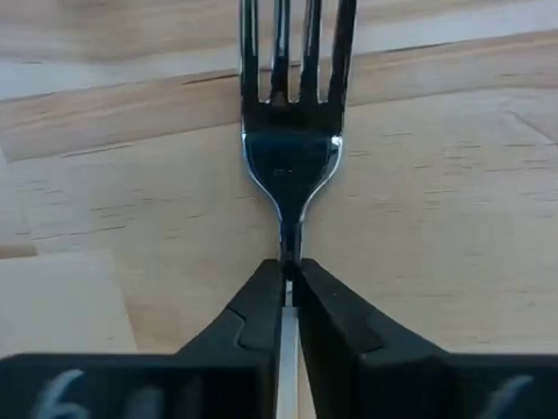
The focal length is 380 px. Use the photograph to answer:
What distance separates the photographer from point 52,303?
11.9cm

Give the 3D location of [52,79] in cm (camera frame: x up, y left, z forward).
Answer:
(3.4, 5.9, 9.5)

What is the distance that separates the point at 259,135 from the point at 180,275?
0.051 metres

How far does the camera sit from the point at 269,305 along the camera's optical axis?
0.075 metres

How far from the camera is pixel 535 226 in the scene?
114 millimetres

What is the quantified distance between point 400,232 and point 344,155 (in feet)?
0.096

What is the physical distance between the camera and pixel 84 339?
124 mm

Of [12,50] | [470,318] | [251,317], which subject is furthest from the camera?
[470,318]

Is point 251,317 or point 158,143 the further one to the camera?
point 158,143

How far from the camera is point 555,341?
130 mm

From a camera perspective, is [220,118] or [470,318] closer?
[220,118]

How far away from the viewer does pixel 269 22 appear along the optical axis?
0.096 meters

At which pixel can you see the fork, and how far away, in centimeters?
(288, 151), 9.8 centimeters

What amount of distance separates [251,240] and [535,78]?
86 millimetres

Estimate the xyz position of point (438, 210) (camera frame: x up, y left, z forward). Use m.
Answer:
(0.000, -0.046, 0.111)

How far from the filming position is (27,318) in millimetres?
121

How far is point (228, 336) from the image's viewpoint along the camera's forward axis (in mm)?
62

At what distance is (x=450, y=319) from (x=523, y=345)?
0.028 m

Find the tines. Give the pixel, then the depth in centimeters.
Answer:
(312, 58), 9.5 centimeters
